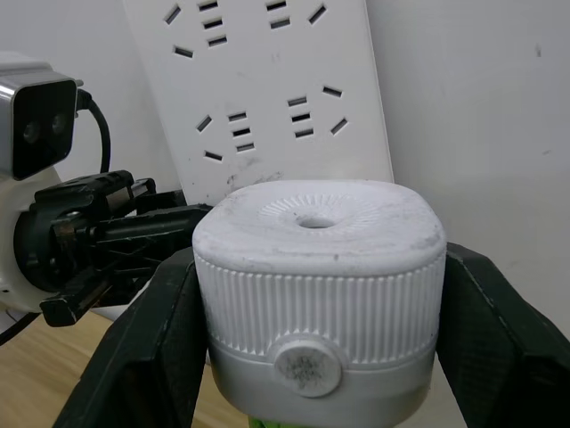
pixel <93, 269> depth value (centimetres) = 13.8
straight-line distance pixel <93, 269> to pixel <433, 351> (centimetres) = 12.6
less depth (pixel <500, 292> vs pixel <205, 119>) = pixel <500, 292>
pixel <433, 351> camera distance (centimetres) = 7.4
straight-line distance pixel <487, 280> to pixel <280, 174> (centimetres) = 7.6
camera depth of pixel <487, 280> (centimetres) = 6.9
